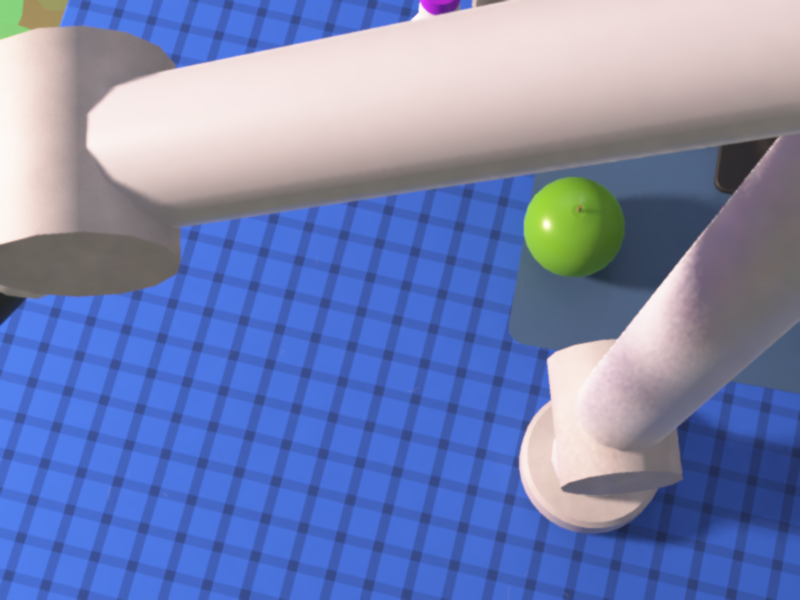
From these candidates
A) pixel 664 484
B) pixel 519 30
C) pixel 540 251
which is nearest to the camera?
pixel 519 30

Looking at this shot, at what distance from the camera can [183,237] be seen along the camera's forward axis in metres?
1.29

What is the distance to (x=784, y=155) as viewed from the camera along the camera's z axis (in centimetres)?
63.0

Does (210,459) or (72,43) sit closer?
(72,43)

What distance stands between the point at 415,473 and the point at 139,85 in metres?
0.65

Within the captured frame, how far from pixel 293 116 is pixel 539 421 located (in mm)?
658

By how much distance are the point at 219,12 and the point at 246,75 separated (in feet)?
2.54

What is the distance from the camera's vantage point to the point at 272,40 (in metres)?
1.34

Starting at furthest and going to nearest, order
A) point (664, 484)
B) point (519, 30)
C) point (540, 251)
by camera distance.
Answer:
point (540, 251) → point (664, 484) → point (519, 30)

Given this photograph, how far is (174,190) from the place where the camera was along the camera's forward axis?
0.61m

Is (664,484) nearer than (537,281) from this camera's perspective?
Yes

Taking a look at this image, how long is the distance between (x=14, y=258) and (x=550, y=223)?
64.3 centimetres

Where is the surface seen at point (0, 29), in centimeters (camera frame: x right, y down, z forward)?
(-58.9, -39.9, 226.7)

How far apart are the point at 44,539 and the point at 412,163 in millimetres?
740

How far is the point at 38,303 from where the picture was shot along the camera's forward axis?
4.172ft

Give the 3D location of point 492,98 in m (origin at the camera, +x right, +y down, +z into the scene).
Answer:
(0.033, -0.072, 0.549)

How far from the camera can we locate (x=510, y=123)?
0.55 meters

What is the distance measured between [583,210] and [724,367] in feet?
1.34

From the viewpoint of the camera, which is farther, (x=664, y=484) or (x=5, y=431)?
(x=5, y=431)

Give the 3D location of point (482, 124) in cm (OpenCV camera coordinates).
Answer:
(3.0, -6.3, 55.4)

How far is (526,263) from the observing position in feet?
4.19

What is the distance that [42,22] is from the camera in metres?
2.27

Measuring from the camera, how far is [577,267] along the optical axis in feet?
4.01
